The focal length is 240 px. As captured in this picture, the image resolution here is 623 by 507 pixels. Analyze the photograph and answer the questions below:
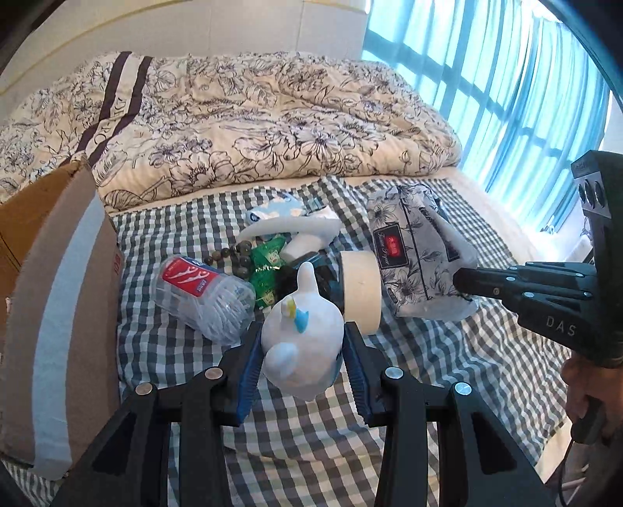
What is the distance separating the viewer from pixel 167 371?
0.177 meters

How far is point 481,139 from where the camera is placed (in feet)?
4.616

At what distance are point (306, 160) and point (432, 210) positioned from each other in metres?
0.280

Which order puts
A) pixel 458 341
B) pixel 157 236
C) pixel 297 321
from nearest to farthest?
pixel 297 321
pixel 458 341
pixel 157 236

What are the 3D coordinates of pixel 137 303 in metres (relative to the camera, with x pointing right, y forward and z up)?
(-0.186, 0.224, -0.040)

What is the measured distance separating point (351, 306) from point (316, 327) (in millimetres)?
97

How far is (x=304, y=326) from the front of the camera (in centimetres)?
8.9

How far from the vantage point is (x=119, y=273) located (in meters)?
0.235

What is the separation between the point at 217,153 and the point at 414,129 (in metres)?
0.444

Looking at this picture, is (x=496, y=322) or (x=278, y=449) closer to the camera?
(x=278, y=449)

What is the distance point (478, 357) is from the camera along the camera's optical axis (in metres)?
0.220

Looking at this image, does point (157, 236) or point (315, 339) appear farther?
point (157, 236)

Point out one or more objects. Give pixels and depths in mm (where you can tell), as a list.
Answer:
- tape roll [361,293]: 184 mm
- crushed plastic bottle [206,296]: 185 mm
- checked cloth [447,370]: 206 mm
- box wall [62,273]

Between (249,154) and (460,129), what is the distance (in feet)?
6.263

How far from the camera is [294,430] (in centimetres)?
16.6

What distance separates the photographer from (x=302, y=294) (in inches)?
4.08

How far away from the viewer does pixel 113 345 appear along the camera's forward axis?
0.566 feet

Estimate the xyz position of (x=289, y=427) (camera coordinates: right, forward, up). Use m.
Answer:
(-0.011, 0.169, -0.133)
